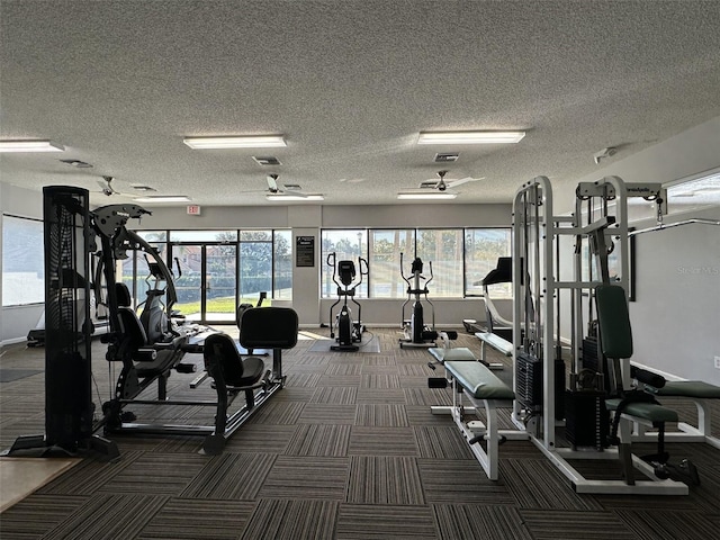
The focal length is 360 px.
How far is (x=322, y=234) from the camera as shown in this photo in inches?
335

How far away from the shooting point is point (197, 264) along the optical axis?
28.6 ft

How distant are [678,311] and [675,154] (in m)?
1.79

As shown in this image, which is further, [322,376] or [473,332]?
[473,332]

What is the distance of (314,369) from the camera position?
4871mm

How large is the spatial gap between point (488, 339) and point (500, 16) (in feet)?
11.7

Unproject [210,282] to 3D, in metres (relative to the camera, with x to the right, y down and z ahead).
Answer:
(-3.60, 0.31, 8.70)

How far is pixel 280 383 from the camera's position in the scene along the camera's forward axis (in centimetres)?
405

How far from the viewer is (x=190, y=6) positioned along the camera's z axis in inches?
81.7

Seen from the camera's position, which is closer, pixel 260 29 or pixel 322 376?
pixel 260 29

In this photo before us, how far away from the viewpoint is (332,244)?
8.55m

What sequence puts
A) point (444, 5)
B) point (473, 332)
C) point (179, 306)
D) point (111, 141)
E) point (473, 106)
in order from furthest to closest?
point (179, 306) → point (473, 332) → point (111, 141) → point (473, 106) → point (444, 5)

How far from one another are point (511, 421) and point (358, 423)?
1.36m

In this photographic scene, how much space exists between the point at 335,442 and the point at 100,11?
3219 mm

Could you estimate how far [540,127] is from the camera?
3.86 metres

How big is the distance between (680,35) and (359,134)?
271cm

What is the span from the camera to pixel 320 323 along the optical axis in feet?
27.4

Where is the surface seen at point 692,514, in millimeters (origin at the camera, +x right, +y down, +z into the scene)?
(1824, 1342, 1977)

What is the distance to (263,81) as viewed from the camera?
2908 mm

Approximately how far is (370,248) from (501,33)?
6281 mm

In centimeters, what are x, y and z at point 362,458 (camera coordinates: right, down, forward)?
(2, 134, 256)

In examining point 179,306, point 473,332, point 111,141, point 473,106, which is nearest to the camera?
point 473,106
